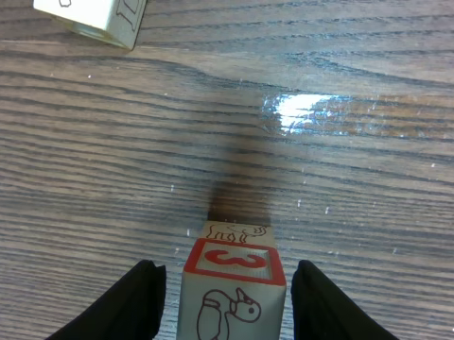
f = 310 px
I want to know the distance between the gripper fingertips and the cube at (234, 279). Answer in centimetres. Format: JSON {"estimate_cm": 1.2}
